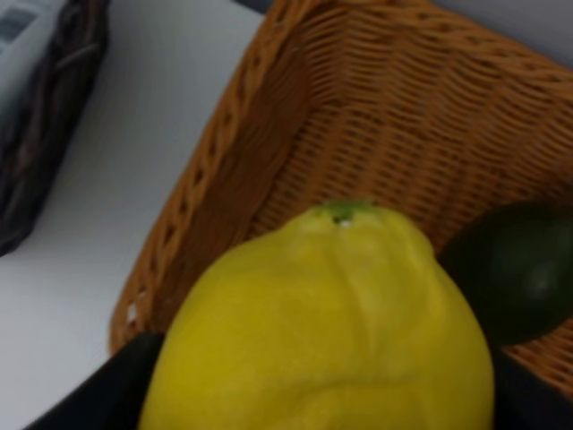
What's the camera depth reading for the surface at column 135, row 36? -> Looks like 32.5 cm.
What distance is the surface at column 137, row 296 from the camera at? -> Approximately 24.8 cm.
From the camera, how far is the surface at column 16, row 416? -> 29.6 cm, roughly.
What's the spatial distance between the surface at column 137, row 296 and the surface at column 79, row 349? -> Best guess: 8.0 cm.
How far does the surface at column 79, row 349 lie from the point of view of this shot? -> I'd say 30.2 cm.
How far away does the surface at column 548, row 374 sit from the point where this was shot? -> Roughly 30.4 cm from the viewpoint.
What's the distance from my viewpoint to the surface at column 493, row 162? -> Roughly 30.9 cm.
